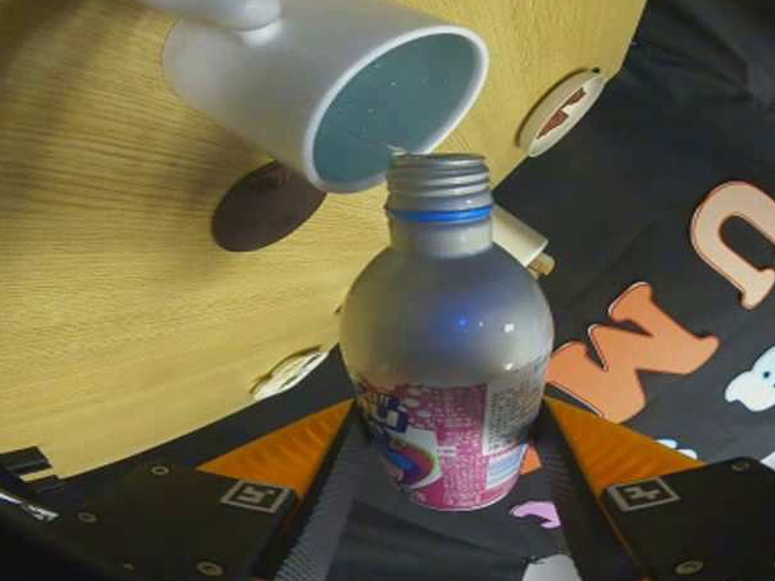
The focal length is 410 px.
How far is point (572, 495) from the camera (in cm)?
8.4
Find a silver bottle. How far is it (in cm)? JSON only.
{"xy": [448, 315], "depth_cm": 10.3}
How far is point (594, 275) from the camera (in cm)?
78.2
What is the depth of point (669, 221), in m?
0.752
